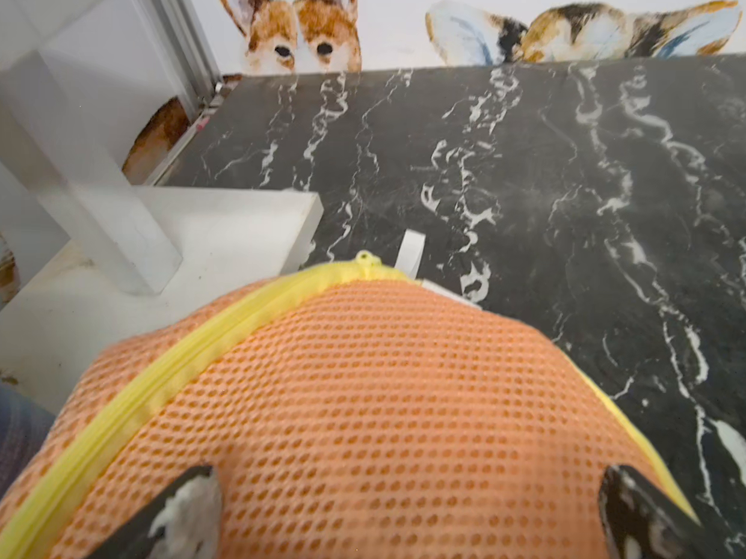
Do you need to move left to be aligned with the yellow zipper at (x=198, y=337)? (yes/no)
Yes.

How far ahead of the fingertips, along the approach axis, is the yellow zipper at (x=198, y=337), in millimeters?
36 mm more.

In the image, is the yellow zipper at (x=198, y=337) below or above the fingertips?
In the image, the yellow zipper at (x=198, y=337) is above the fingertips.

